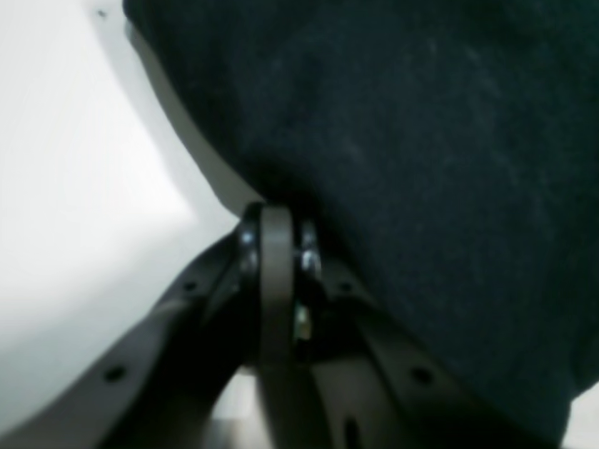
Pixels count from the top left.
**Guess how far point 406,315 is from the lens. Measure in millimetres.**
roughly 119mm

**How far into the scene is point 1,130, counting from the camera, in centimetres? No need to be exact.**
roughly 11cm

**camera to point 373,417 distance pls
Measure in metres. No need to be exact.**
roughly 0.07m

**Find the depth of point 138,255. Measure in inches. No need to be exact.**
roughly 5in

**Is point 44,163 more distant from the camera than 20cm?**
no

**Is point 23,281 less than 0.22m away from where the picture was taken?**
yes

